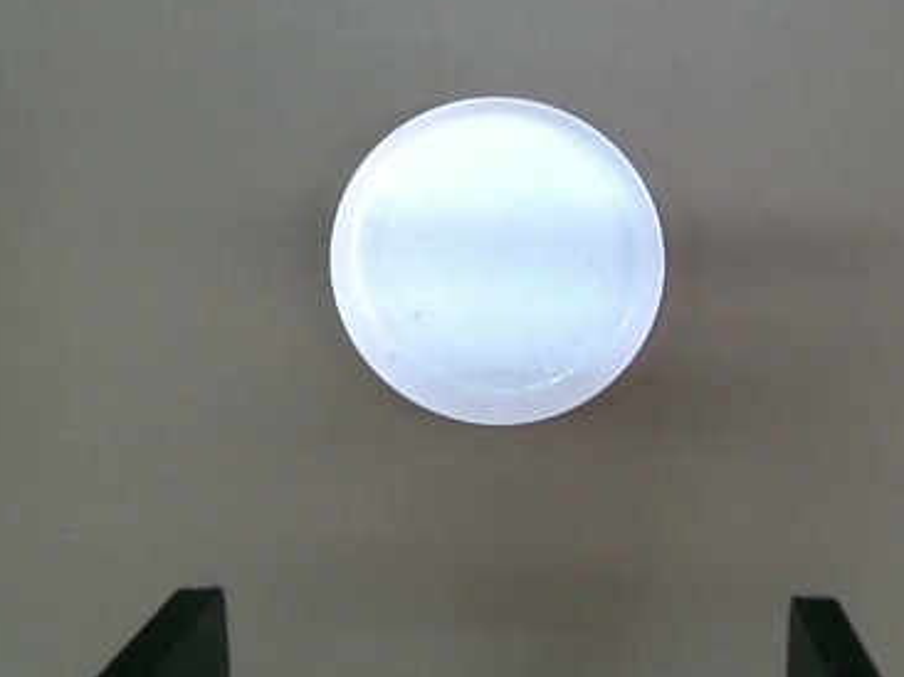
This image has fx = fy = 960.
To line the gripper up with the pink plate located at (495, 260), it needs to move 0.033 m to the left.
According to the wrist camera, the pink plate sits relative to the claw's center line at 0.021 m up.
Along the tool axis, the pink plate sits beyond the tool tip by 0.383 m.
